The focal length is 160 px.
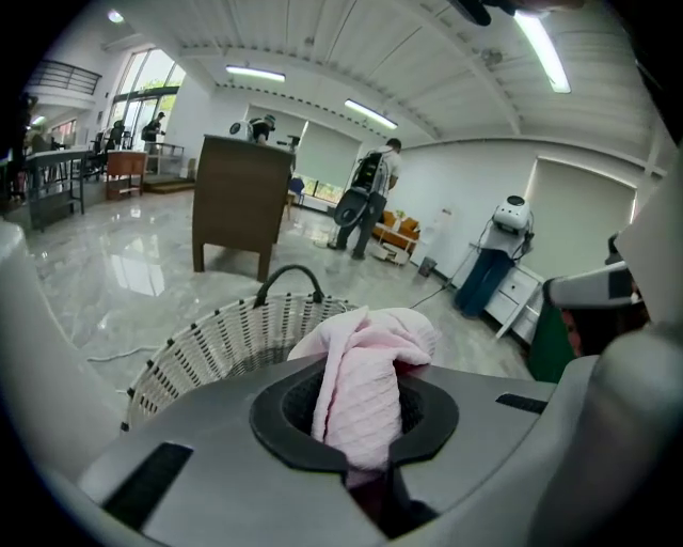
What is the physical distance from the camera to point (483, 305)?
57.63 inches

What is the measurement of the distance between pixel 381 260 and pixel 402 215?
2.629 ft

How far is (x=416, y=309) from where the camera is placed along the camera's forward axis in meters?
1.33

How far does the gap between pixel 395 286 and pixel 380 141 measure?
14.797ft

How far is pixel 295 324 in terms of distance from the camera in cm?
31.6

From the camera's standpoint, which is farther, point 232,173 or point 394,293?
point 394,293

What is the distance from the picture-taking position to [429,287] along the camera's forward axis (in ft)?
6.56

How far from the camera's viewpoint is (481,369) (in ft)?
2.75

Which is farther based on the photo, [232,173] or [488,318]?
[488,318]

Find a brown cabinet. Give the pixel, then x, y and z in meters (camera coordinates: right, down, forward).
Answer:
[240,204], at (-0.527, -0.343, 0.688)

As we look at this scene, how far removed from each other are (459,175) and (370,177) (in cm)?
229.8

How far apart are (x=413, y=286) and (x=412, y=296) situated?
302mm

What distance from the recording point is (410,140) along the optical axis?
3.52 m

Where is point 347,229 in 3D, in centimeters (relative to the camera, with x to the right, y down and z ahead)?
(1.0, -55.3, 198.4)

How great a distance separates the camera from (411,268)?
99.50 inches

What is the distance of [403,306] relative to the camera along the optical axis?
1309 millimetres

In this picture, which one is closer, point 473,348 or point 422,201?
point 473,348

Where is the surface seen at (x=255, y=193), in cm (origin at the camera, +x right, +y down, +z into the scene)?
(-44.7, -39.1, 69.0)

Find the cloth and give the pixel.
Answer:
(363, 379)
